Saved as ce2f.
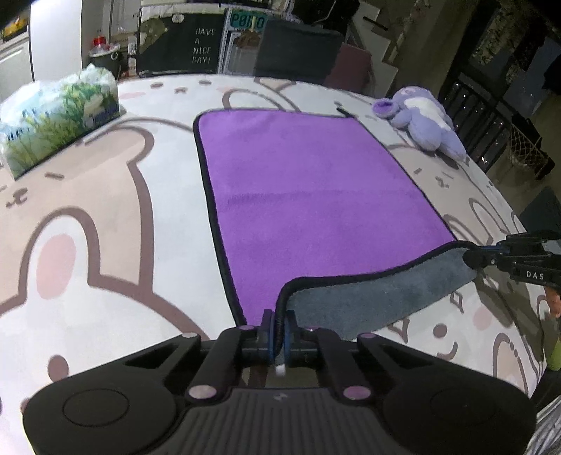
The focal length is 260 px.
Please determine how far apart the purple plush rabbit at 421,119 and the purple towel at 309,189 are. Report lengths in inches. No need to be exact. 14
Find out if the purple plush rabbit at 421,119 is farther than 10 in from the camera yes
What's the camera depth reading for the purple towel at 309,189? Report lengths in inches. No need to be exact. 11
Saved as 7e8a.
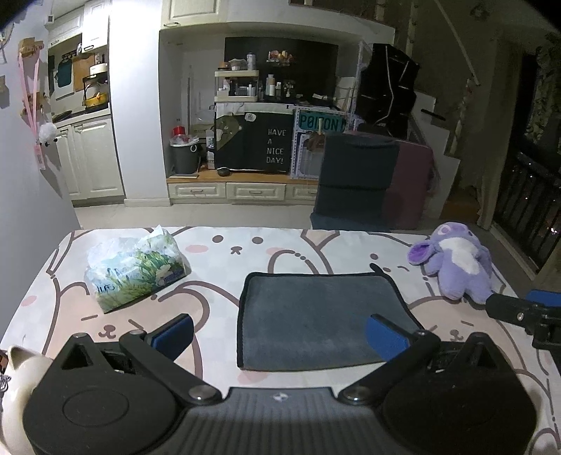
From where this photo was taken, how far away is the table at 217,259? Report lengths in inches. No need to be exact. 21
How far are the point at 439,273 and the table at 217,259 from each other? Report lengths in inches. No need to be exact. 19
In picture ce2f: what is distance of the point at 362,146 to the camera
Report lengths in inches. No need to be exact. 14
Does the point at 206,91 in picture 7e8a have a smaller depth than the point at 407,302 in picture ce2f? no
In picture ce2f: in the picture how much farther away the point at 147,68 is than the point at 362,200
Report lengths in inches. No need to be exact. 43
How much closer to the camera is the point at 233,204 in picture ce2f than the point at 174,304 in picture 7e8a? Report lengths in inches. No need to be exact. 8
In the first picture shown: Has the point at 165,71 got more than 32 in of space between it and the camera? yes
